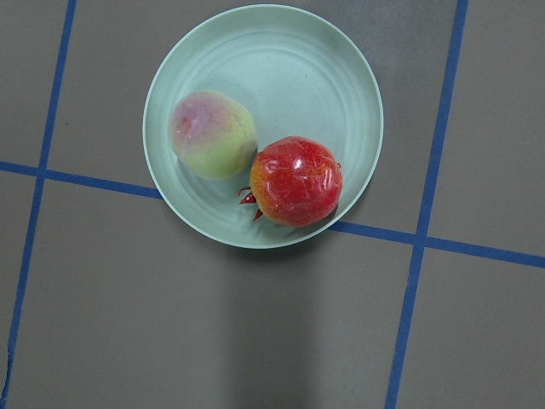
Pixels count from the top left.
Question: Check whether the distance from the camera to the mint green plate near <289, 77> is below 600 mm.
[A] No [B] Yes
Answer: B

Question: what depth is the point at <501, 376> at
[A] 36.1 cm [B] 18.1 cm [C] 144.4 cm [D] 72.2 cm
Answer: A

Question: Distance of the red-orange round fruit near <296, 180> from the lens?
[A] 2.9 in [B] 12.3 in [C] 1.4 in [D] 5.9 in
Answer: B

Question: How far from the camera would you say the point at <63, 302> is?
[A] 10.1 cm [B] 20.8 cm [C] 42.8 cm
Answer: C

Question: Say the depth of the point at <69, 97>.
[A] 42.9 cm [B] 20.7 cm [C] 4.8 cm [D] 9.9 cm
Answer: A

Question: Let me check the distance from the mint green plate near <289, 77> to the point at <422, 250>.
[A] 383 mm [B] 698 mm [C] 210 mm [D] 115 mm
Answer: C

